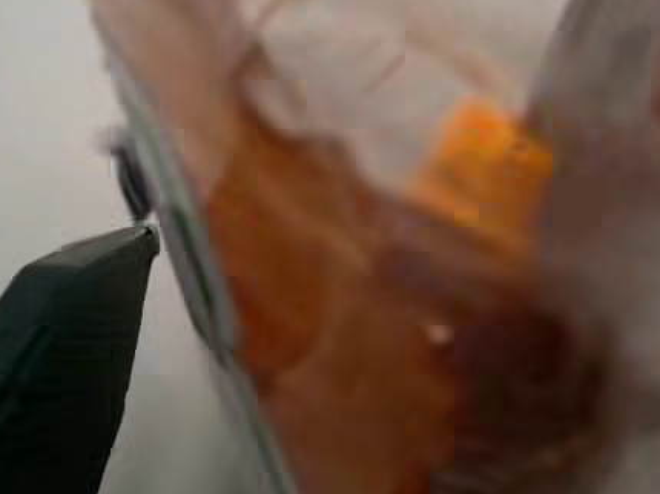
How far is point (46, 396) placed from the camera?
0.066 m

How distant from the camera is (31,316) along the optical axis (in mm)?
67

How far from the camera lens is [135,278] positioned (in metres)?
0.088

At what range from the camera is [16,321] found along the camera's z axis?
0.067 metres

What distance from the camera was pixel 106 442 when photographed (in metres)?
0.083

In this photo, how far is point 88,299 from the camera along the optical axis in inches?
2.91
